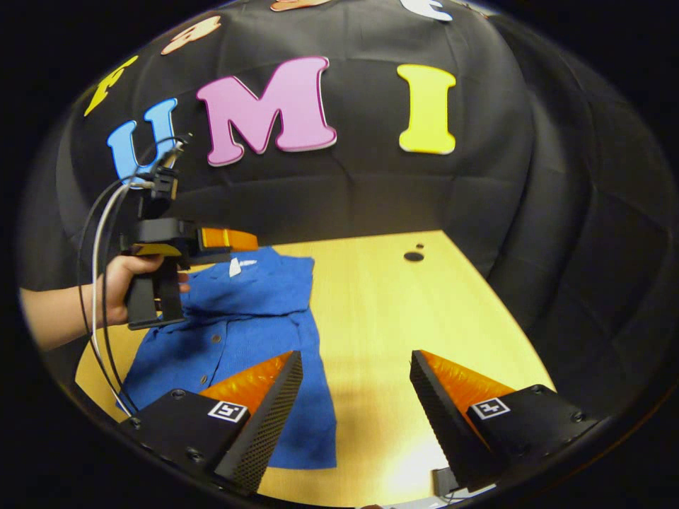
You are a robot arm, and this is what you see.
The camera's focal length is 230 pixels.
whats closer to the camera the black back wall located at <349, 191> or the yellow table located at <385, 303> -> The yellow table.
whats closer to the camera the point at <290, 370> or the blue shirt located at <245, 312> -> The point at <290, 370>.
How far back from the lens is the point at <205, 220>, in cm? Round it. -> Roughly 63 centimetres.
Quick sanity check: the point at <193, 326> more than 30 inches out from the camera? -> No.
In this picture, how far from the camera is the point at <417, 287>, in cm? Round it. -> Roughly 47 centimetres.
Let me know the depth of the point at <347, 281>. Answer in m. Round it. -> Roughly 0.51 metres.
